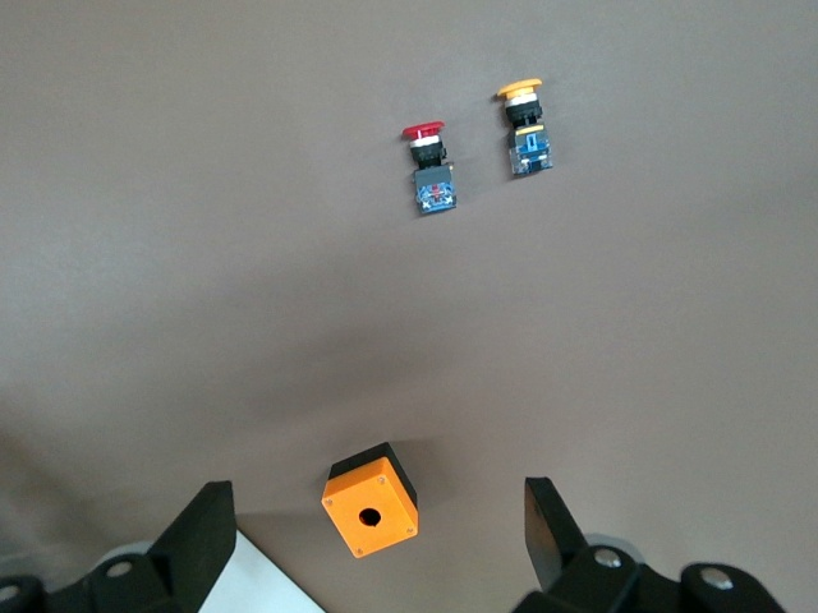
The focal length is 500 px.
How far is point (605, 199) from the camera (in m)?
0.47
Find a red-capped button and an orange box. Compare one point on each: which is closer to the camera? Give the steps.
Red-capped button: at (422, 130), depth ≈ 43.0 cm
Orange box: at (371, 498), depth ≈ 48.6 cm
Depths: 43.0 < 48.6
Answer: red-capped button
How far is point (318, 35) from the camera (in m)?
0.44
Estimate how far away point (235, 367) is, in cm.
51.9
